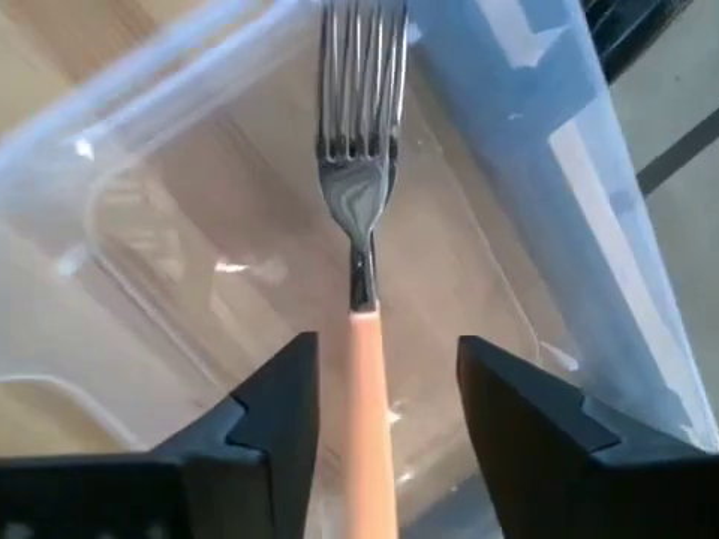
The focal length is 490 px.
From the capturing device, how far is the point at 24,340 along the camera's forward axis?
16.3cm

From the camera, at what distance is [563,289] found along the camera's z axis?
22.2 centimetres

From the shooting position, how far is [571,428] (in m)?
0.065

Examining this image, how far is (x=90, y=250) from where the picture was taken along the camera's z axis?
0.528 ft

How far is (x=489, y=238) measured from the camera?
0.665 ft

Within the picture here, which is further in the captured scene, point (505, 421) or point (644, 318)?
point (644, 318)

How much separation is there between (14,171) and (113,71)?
44 millimetres

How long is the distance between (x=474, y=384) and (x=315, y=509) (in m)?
0.158

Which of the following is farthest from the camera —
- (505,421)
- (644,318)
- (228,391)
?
(644,318)

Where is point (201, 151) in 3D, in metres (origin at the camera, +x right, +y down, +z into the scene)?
(-0.053, -0.039, 0.162)

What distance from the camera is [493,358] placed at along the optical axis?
9.0cm

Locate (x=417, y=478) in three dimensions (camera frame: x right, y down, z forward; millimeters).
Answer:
(27, 100, 230)

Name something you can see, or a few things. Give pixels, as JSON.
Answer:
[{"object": "clear bin", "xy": [3, 241]}, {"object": "orange-handled fork", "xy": [360, 225]}]

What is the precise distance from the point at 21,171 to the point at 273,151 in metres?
0.079

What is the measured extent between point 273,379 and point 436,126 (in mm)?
133

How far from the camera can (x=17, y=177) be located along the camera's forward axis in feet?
0.489

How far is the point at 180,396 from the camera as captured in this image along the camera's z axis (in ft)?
0.607

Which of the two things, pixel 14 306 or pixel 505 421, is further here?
pixel 14 306
